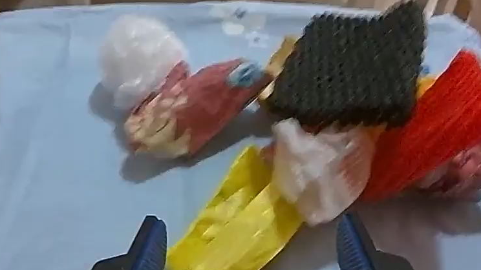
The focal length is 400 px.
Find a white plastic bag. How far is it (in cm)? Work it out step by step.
Position in the image: (322, 171)
Edges: (313, 225), (324, 131)
Apparent size = sqrt((324 - 313)^2 + (225 - 131)^2) = 95 px
Real size: about 4.4 cm
Depth = focal length * real size / apparent size = 400 * 4.4 / 95 = 18.5 cm
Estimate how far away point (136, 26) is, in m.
0.239
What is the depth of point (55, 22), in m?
0.297
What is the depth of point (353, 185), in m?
0.184
